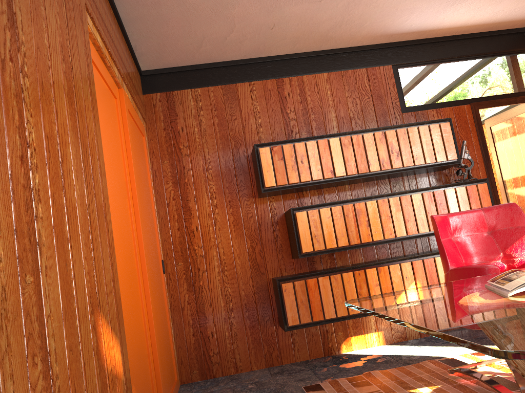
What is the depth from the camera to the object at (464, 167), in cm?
380.9
